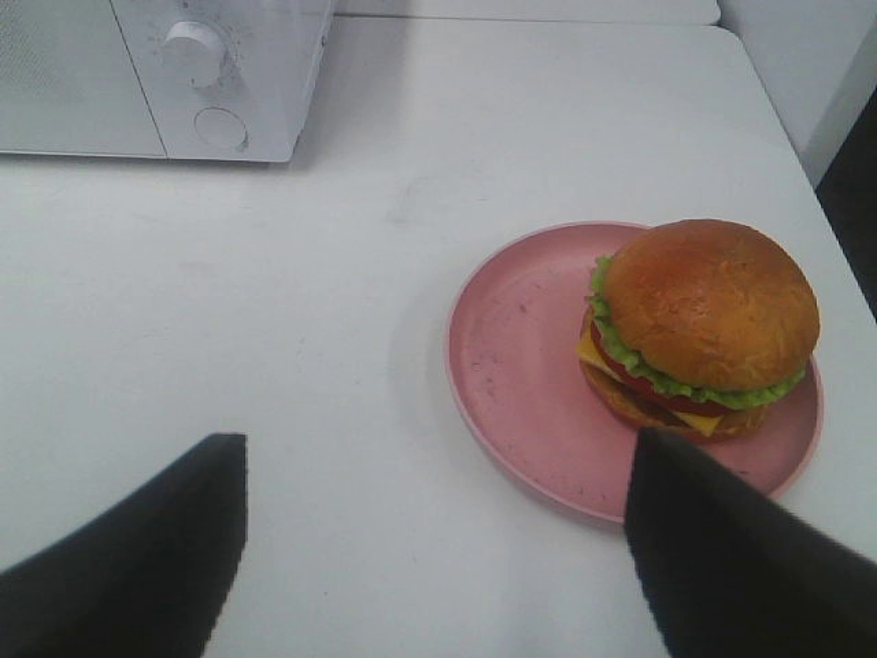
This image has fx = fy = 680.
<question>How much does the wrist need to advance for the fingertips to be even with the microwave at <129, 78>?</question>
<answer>approximately 38.8 cm</answer>
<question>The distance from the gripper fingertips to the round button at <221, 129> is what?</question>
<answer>approximately 42.9 cm</answer>
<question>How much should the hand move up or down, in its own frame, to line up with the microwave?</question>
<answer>up by 4.7 cm</answer>
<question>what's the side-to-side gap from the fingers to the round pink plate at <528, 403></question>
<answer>right by 5.7 cm</answer>
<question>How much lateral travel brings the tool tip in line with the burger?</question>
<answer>right by 12.9 cm</answer>
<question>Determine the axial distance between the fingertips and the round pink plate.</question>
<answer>approximately 24.6 cm</answer>
